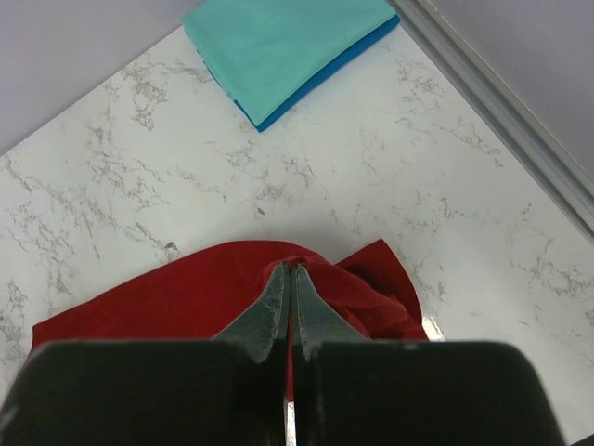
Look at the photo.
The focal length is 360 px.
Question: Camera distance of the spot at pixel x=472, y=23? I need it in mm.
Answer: 446 mm.

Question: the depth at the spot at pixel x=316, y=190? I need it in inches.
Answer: 17.5 in.

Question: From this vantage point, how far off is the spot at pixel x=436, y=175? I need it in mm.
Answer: 411 mm.

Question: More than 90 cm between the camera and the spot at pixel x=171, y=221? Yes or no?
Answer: No.

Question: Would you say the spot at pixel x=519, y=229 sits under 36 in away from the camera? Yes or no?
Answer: Yes.

